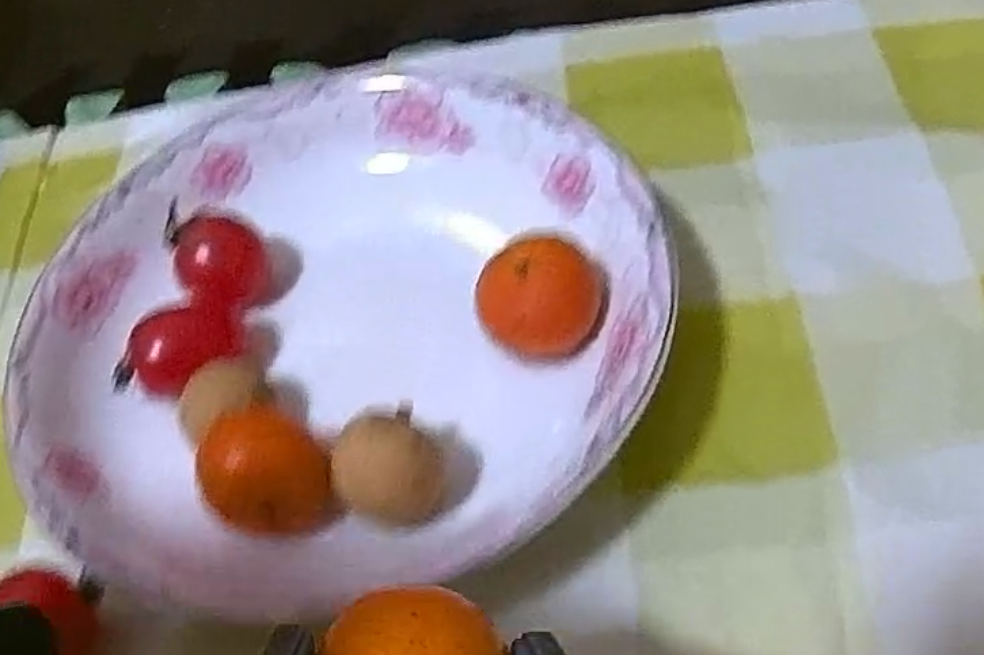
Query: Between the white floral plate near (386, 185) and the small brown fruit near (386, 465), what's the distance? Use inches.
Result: 4.5 inches
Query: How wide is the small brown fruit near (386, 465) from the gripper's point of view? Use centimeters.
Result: 2.6 centimeters
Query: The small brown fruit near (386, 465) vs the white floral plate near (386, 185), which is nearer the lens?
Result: the small brown fruit
